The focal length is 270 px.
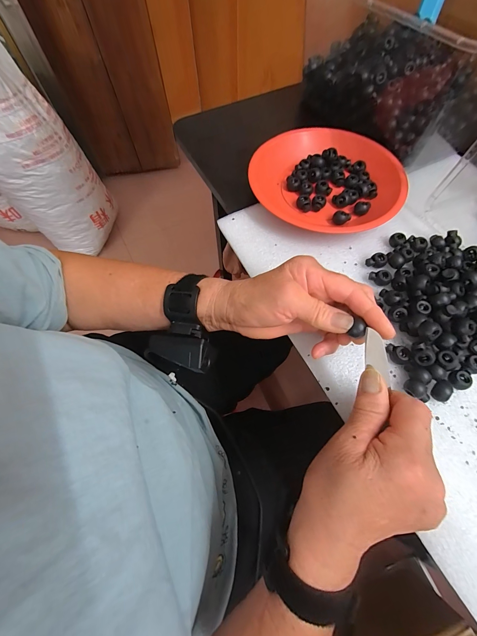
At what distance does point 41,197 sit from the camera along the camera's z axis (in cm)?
93.6

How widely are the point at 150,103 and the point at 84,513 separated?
1432 millimetres

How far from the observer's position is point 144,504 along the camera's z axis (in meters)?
0.20

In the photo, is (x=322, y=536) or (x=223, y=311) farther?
(x=223, y=311)

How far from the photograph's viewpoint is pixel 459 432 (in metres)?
0.24

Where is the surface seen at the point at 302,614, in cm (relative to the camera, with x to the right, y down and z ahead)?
(4.2, 19.5, 17.8)

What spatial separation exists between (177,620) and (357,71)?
605mm

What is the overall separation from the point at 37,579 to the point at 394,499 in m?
0.21

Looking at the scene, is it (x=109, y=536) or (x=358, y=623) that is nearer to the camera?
(x=109, y=536)

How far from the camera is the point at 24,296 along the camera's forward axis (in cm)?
23.5

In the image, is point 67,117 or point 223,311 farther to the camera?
point 67,117

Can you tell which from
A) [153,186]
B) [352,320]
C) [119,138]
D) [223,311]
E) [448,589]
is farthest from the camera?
[153,186]

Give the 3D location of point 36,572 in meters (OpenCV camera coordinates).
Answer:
(-0.108, 0.136, 0.144)

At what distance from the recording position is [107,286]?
11.41 inches

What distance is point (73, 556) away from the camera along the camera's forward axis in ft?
0.52

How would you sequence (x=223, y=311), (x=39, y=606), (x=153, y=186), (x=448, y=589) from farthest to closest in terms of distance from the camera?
(x=153, y=186) → (x=448, y=589) → (x=223, y=311) → (x=39, y=606)

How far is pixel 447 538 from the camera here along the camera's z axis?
212mm

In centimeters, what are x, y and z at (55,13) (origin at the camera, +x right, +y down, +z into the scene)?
(-54.9, -91.5, 81.2)

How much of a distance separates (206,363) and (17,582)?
0.597 ft

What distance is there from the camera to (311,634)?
0.585 ft

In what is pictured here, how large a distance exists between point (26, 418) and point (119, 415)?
2.49 inches

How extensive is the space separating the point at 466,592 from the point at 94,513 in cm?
27.1

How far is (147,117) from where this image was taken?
3.800 feet
